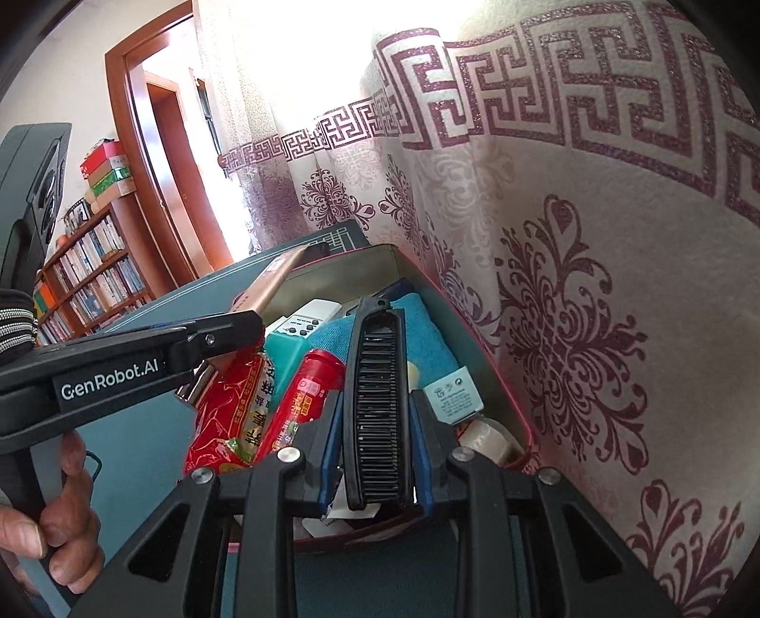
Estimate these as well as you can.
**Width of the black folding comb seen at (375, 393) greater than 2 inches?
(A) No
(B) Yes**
A

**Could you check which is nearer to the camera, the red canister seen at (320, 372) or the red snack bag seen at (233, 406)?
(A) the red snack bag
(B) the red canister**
A

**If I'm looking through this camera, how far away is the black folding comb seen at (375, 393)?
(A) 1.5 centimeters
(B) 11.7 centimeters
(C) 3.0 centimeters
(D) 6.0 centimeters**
B

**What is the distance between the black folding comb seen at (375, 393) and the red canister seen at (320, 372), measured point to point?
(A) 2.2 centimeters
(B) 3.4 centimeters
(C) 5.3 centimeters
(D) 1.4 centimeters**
C

